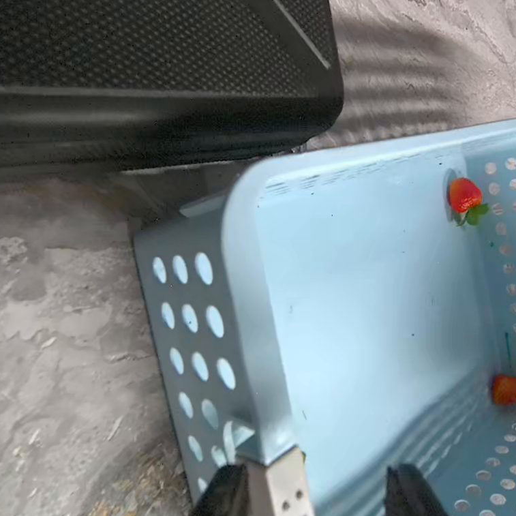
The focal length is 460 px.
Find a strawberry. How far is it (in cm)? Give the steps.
Pixel: (465, 195)
Opposite edges: (456, 178), (477, 223)
Size in the image = √((477 - 456)² + (223 - 178)²) = 50 px
Real size ≈ 3.5 cm
Distance from the camera = focal length · real size / size in the image = 460 · 3.5 / 50 = 32.2 cm
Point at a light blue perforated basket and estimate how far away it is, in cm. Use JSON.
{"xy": [343, 314], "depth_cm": 24.2}
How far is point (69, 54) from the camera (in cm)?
10.1
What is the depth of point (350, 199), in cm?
25.0
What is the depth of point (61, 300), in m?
0.153
